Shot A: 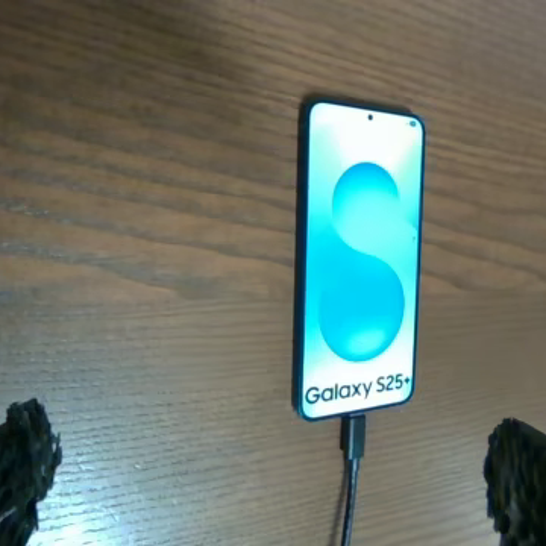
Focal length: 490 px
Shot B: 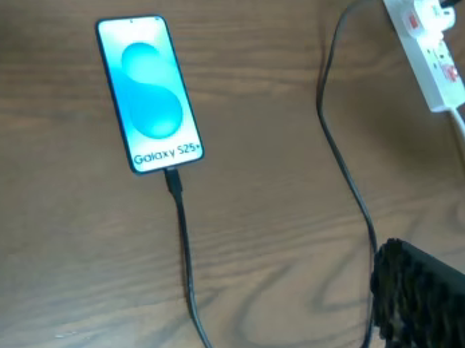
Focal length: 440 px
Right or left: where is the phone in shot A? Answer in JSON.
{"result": "right"}
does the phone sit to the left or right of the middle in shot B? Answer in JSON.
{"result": "left"}
